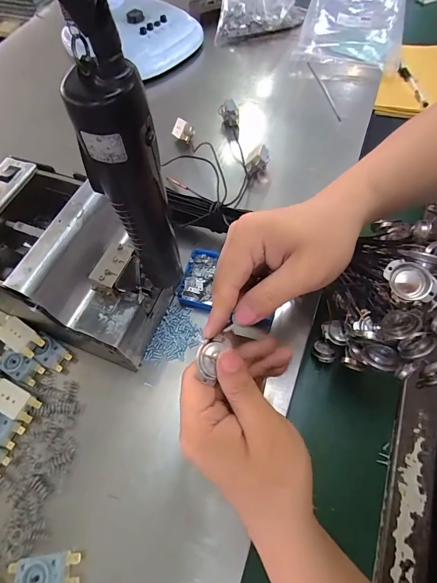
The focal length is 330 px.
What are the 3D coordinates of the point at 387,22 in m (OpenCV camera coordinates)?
(0.323, -0.517, 0.616)

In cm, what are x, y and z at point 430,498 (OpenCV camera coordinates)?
(18.9, 18.4, 31.7)

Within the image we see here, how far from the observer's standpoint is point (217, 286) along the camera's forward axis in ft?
0.745

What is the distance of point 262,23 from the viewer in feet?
2.122

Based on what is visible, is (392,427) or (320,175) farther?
(320,175)

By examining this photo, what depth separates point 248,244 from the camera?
0.722ft

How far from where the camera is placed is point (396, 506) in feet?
1.039

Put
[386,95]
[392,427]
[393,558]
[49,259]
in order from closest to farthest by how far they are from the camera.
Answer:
[49,259] < [393,558] < [392,427] < [386,95]

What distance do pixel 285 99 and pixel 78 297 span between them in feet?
1.976

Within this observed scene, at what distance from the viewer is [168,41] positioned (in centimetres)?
59.4

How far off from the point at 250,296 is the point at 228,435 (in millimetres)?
90

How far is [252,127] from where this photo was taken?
2.429 ft

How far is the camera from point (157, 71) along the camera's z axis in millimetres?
600

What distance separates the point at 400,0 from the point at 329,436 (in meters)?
0.850

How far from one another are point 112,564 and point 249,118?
0.769 m

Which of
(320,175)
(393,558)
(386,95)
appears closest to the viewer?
(393,558)

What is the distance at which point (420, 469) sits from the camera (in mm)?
328

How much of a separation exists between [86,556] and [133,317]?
0.206 meters

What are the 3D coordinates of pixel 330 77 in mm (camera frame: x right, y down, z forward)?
(210, -402, 603)

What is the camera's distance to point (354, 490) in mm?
325

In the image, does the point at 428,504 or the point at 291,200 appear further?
the point at 291,200

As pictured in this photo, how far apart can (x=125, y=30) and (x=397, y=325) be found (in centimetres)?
66.6
